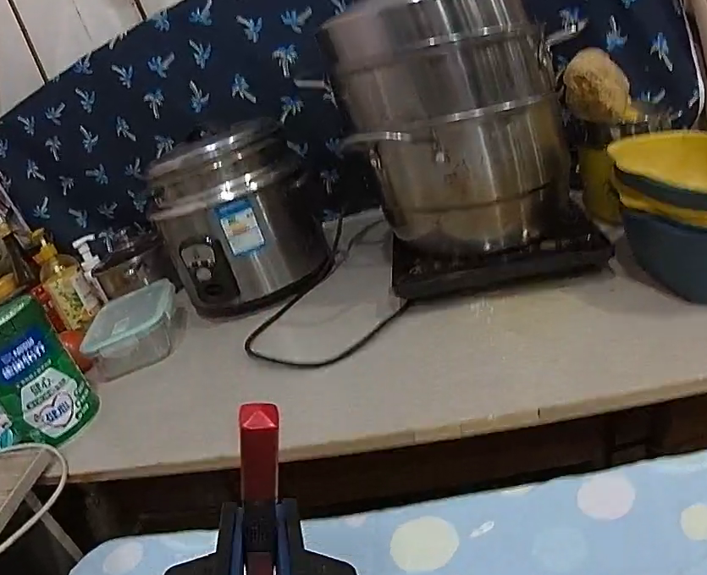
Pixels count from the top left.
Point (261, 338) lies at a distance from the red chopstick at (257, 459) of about 60.2 cm.
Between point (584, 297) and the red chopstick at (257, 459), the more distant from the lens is point (584, 297).
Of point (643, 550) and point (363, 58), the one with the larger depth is point (363, 58).
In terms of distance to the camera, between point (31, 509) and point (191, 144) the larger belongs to point (191, 144).
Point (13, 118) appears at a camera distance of 93.8 cm.
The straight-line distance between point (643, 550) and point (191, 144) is 72.5 cm.
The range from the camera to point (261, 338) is 69.1 cm.
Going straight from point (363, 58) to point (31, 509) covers 69.0 cm.
